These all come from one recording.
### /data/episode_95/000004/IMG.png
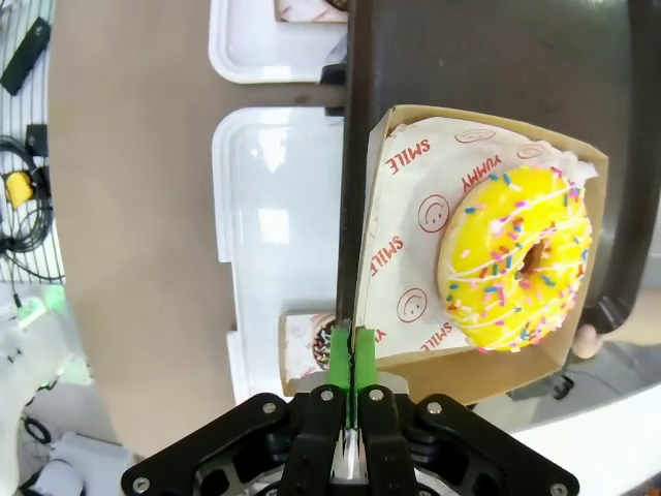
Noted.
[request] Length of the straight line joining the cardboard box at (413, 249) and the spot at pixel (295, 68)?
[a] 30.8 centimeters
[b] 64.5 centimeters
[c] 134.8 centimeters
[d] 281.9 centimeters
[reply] a
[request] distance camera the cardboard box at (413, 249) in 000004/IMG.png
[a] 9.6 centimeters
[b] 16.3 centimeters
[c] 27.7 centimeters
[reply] b
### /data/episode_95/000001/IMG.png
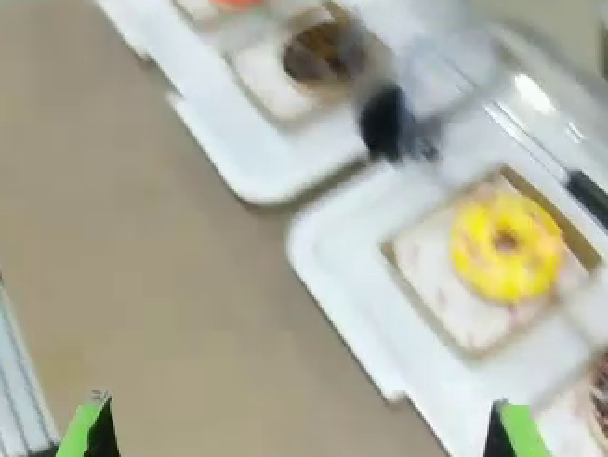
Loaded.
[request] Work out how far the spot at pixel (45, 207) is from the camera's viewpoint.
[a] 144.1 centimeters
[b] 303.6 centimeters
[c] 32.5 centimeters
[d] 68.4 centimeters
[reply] d
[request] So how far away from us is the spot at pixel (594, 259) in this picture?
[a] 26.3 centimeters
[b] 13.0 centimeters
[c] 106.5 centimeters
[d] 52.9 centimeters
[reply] d
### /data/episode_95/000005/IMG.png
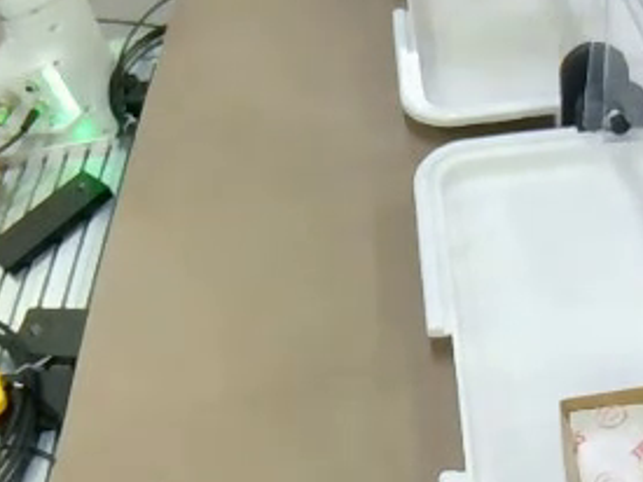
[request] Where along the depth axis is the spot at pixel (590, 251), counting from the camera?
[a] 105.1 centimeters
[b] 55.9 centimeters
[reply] b
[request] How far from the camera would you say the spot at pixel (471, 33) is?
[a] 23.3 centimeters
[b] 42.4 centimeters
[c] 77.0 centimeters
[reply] c
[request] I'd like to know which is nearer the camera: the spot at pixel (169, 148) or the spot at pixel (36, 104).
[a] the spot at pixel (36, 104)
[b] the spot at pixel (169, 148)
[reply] b
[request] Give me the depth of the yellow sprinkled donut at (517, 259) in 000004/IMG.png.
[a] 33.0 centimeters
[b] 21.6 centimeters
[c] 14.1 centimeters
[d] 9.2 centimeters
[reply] c
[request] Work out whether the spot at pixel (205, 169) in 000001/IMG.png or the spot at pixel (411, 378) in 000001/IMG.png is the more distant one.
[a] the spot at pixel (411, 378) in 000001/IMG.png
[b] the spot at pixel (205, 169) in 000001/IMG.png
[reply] b
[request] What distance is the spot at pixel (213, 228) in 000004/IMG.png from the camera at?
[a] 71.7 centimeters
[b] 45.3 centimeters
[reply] b
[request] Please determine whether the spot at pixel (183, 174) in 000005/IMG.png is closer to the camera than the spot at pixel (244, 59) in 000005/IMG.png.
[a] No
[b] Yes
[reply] b
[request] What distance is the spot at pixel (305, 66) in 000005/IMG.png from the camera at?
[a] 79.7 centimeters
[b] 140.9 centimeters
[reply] a
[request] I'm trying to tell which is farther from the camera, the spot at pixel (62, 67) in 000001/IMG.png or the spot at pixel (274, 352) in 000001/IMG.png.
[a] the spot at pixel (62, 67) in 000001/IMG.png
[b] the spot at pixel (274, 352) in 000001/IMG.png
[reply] a
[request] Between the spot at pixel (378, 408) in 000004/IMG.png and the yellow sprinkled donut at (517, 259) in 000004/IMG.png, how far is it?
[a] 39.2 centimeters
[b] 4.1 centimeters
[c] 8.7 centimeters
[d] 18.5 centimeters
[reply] c
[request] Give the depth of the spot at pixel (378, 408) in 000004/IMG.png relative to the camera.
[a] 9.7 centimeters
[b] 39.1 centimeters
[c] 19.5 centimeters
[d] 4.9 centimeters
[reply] a
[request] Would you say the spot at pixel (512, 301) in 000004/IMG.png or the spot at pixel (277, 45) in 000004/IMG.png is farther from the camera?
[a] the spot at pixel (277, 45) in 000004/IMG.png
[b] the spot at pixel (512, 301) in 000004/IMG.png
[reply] a
